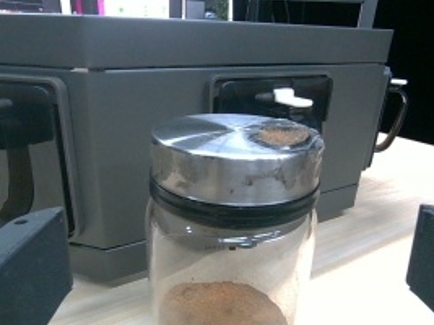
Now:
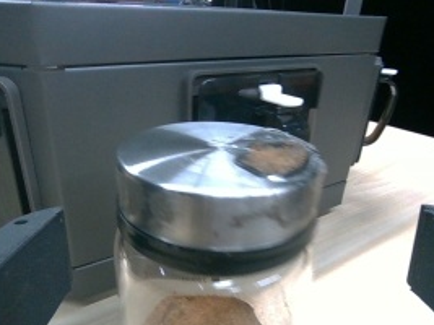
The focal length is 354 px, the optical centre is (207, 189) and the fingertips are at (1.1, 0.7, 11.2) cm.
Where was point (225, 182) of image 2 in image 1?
[240, 150]
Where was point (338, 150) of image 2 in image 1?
[348, 153]
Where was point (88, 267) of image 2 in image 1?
[118, 249]
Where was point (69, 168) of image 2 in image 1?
[105, 157]
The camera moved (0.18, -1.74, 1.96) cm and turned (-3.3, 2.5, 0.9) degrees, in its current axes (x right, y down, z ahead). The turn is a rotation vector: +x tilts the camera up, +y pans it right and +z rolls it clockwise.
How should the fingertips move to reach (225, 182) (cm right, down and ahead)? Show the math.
Match in image 1: (240, 150)
Lens distortion: small
Without the rotation = (240, 150) rotated by (3.3, -2.5, -0.9) degrees = (224, 129)
Disparity in y = 129 - 182 = -53 px
Pixels from centre = 129 - 189 = -60 px
Depth = (focal length * move down - pixels from centre * move ahead) / disparity = (354 * (-1.74) - (-60) * 1.96) / (-53) = (-615.96 - (-117.6)) / (-53) = -498.36 / (-53) = 9.4 cm
Right of the camera = (x - centre x) * depth / focal length = (225 - 207) * 9.4 / 354 = 0.5 cm
Down from the camera = (y - centre y) * depth / focal length = (182 - 189) * 9.4 / 354 = -0.2 cm
Offset = (right, down, depth) - fingertips = (0.5, -0.2, 9.4) - (1.1, 0.7, 11.2) = (-0.6, -0.9, -1.8) cm
Would closing now pinch that exact spot? maybe
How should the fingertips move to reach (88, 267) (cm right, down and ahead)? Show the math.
Match in image 1: (118, 249)
Lens distortion: small
Without the rotation = (118, 249) rotated by (3.3, -2.5, -0.9) degrees = (103, 230)
Disparity in y = 230 - 267 = -37 px
Pixels from centre = 230 - 189 = 41 px
Depth = (focal length * move down - pixels from centre * move ahead) / disparity = (354 * (-1.74) - 41 * 1.96) / (-37) = (-615.96 - 80.36) / (-37) = -696.32 / (-37) = 18.8 cm
Right of the camera = (x - centre x) * depth / focal length = (88 - 207) * 18.8 / 354 = -6.3 cm
Down from the camera = (y - centre y) * depth / focal length = (267 - 189) * 18.8 / 354 = 4.1 cm
Offset = (right, down, depth) - fingertips = (-6.3, 4.1, 18.8) - (1.1, 0.7, 11.2) = (-7.4, 3.4, 7.6) cm
Would closing now pinch that exact spot? no
